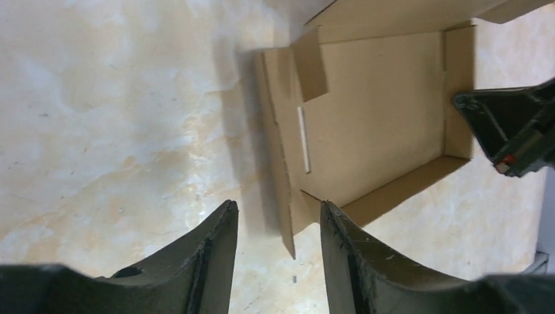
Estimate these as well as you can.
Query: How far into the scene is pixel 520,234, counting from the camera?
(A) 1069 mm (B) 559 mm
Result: B
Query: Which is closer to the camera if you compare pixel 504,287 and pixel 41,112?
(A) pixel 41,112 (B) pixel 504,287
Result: B
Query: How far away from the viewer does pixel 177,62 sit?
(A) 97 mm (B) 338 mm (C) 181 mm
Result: C
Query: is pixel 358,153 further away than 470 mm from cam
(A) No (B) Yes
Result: A
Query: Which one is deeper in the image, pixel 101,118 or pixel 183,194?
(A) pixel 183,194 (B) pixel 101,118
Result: A
